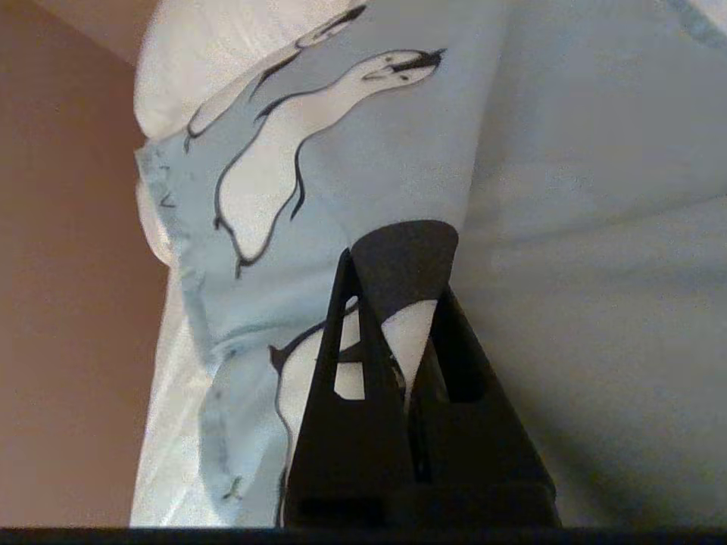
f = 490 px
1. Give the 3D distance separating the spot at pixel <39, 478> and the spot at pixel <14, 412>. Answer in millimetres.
approximately 212 mm
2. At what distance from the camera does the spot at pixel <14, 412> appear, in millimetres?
approximately 1448 mm
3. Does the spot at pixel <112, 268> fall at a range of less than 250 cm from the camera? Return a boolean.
true
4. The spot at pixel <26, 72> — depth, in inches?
approximately 72.3 in
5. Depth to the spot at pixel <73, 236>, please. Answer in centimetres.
approximately 176.7 cm
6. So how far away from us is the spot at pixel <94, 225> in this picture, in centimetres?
approximately 184.5 cm
